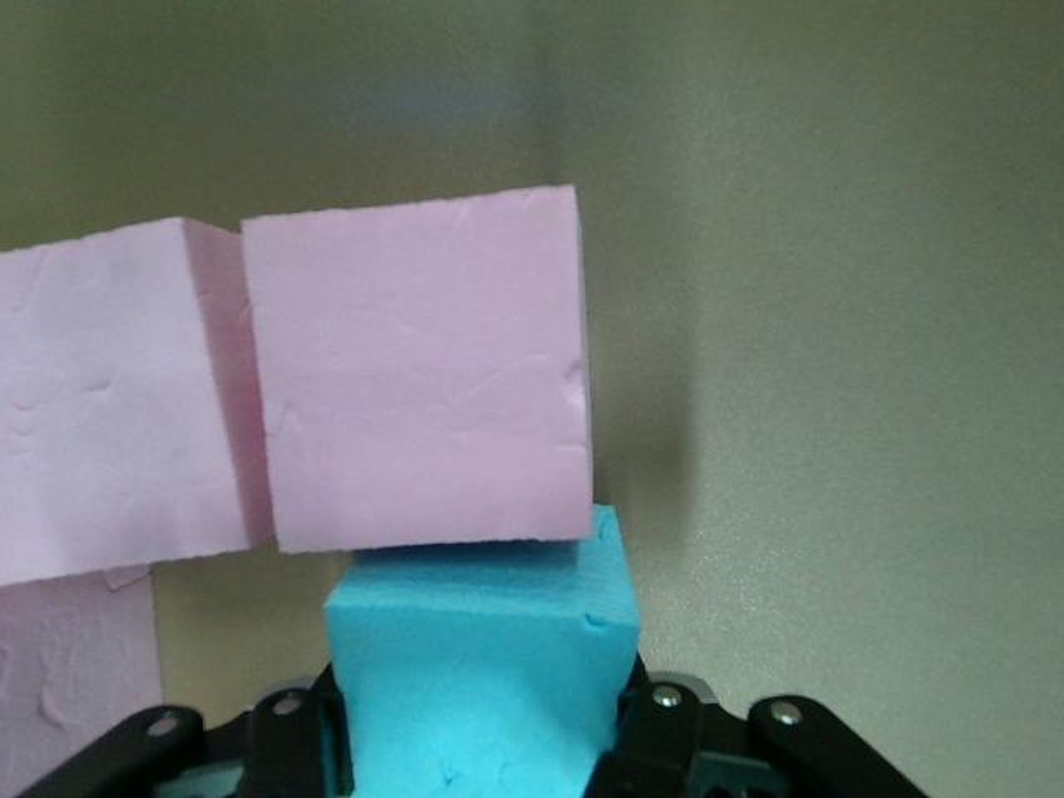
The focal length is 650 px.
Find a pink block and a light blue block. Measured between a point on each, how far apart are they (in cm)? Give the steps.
Pink block: pixel (419, 328), depth: about 11.2 cm
Light blue block: pixel (486, 655), depth: about 11.8 cm
Difference across the image: about 6.1 cm
Depth difference = 11.8 - 11.2 = 0.6 cm
Total distance = sqrt(difference across the image^2 + depth difference^2) = sqrt(6.1^2 + 0.6^2) = 6.1 cm
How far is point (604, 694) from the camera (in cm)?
11.9
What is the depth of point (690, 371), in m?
0.169
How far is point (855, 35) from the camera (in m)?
0.157
